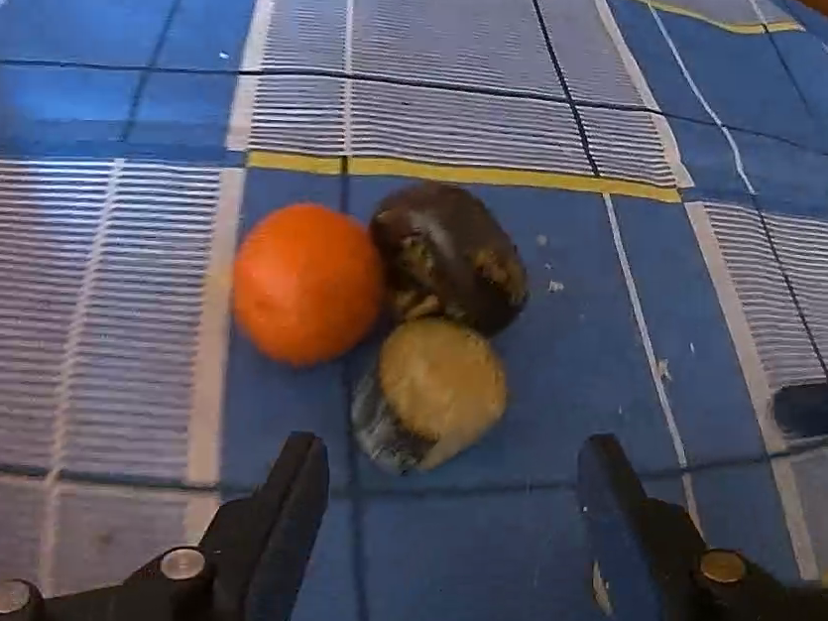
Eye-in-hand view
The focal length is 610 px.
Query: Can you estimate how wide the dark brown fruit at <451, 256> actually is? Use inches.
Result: 1.3
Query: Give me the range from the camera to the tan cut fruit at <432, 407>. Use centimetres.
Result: 13.7
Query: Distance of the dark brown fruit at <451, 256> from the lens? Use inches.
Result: 5.6
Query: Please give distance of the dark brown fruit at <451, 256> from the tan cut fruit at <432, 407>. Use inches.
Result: 1.4
